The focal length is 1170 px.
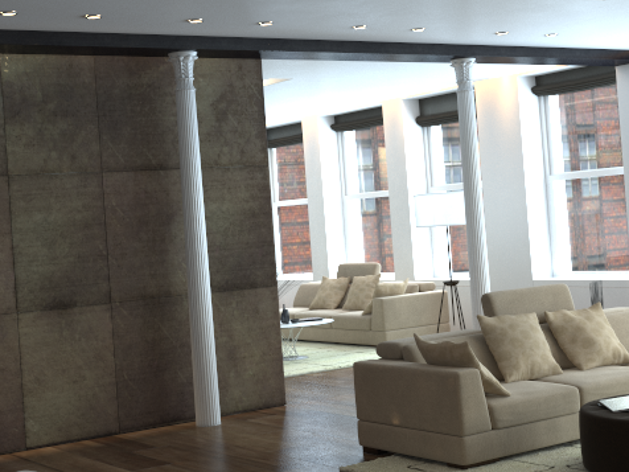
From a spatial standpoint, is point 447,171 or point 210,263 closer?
point 210,263

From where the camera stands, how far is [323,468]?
722 cm

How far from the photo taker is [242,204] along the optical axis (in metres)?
9.62

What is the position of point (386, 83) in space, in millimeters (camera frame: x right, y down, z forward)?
(808, -1714, 13209)

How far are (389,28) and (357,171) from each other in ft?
23.9

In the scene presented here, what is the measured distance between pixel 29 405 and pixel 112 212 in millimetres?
1574

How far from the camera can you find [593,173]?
13056 mm

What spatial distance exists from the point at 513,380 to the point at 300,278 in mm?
10104

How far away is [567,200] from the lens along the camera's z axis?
1340cm

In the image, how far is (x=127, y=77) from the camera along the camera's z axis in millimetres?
9042

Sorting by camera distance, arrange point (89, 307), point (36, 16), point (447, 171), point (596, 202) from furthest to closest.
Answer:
point (447, 171)
point (596, 202)
point (89, 307)
point (36, 16)

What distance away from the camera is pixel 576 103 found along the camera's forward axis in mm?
13240

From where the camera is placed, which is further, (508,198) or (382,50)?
(508,198)

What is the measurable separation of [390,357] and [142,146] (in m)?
2.78

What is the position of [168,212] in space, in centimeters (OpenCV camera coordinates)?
(-116, -19, 921)

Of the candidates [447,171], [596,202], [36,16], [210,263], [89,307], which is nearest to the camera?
[36,16]

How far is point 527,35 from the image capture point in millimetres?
10258

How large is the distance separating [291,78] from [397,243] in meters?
3.95

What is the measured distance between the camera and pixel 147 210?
9.11 meters

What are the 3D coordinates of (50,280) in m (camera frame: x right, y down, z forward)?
(-1.96, 0.33, 8.63)

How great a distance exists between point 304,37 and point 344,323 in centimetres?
524

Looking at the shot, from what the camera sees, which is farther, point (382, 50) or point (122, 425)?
point (382, 50)

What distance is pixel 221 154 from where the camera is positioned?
9516 millimetres
